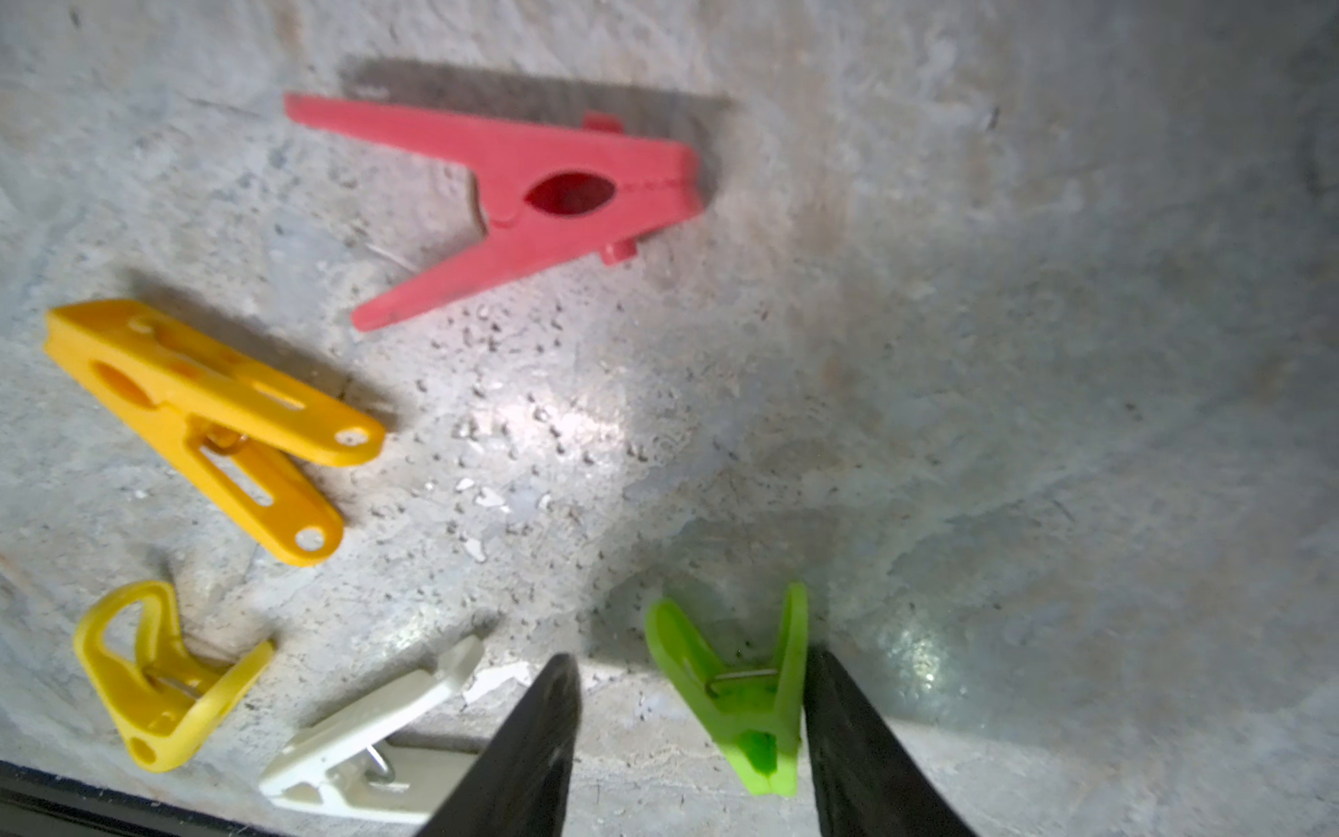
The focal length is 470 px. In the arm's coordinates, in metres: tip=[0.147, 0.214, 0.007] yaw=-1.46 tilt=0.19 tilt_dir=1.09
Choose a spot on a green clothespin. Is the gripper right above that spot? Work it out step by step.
Green clothespin: pixel (738, 696)
Spot straight below the gripper: (683, 682)
Offset right in the picture ≈ 0.012 m
Offset up in the picture ≈ 0.000 m
Picture right, in the arm's axes = (cos(yaw), sin(yaw)) = (cos(-1.46), sin(-1.46)) = (0.111, -0.994)
Picture up, in the arm's axes = (-sin(yaw), cos(yaw)) = (0.994, 0.111)
Move = offset right · picture right + offset up · picture up = 0.012 · (0.111, -0.994) + 0.000 · (0.994, 0.111) = (0.001, -0.012) m
Goal = tip + move = (0.147, 0.214) + (0.001, -0.012) = (0.148, 0.202) m
Length of the move = √(0.001² + (-0.012)²) = 0.012 m
Lined up (within 0.02 m)? 0.012 < 0.02, so yes
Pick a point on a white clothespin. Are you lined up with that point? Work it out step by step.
White clothespin: pixel (376, 731)
Spot straight below the gripper: (683, 682)
Offset right in the picture ≈ -0.065 m
Offset up in the picture ≈ -0.016 m
Picture right, in the arm's axes = (cos(yaw), sin(yaw)) = (cos(-1.46), sin(-1.46)) = (0.111, -0.994)
Picture up, in the arm's axes = (-sin(yaw), cos(yaw)) = (0.994, 0.111)
Move = offset right · picture right + offset up · picture up = -0.065 · (0.111, -0.994) + (-0.016) · (0.994, 0.111) = (-0.023, 0.063) m
Goal = tip + move = (0.147, 0.214) + (-0.023, 0.063) = (0.124, 0.277) m
Length of the move = √((-0.023)² + 0.063²) = 0.067 m
Lined up (within 0.02 m)? 0.067 ≥ 0.02, so no
